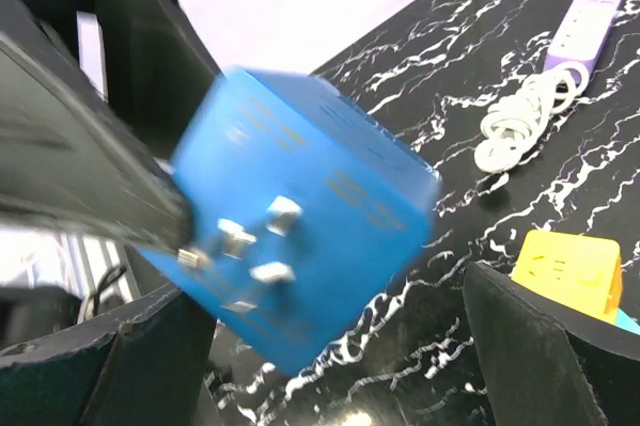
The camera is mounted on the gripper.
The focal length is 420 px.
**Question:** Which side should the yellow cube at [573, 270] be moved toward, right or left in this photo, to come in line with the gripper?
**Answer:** left

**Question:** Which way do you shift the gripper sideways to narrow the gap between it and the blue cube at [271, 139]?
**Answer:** left

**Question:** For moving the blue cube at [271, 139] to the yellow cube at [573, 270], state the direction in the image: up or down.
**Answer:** down

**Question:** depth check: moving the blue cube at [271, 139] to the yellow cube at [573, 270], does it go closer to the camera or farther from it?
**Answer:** farther

